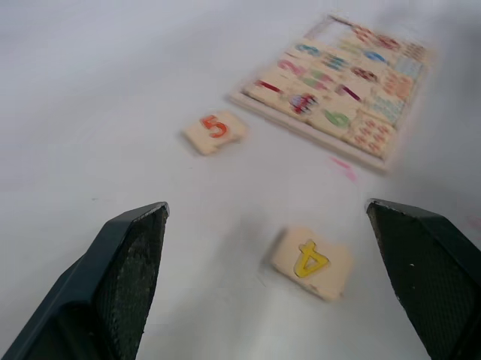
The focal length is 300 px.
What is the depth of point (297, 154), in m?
0.20
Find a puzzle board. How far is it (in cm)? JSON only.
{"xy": [341, 86], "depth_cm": 24.4}
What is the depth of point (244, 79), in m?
0.24
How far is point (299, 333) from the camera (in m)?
0.13
